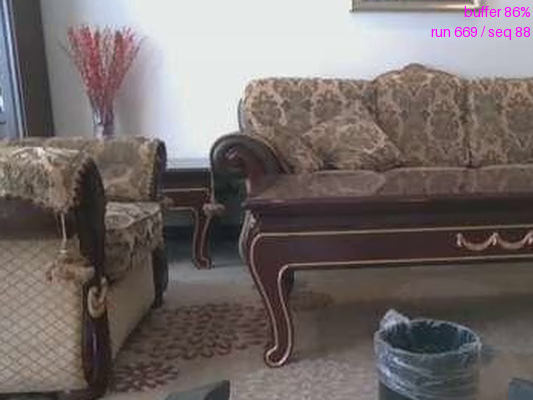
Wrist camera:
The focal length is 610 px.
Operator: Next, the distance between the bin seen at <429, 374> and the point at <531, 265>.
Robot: 6 feet
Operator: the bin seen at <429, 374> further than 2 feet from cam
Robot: yes
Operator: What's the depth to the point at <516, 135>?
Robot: 11 feet
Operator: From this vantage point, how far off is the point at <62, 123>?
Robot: 13 feet
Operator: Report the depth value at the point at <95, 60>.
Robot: 12 feet
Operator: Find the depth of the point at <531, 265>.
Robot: 9 feet
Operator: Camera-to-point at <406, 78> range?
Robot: 11 feet
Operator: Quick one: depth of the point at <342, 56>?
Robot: 12 feet
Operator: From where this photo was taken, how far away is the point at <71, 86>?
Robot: 12 feet
